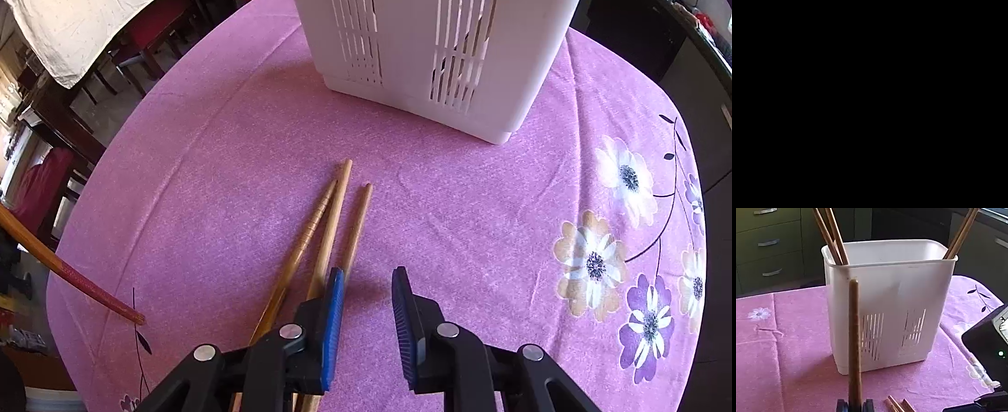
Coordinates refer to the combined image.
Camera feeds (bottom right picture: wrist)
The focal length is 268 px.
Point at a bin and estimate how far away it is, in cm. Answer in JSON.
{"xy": [891, 306], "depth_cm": 28.9}
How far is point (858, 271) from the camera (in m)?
0.249
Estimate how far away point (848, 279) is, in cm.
25.3
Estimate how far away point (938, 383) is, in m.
0.341
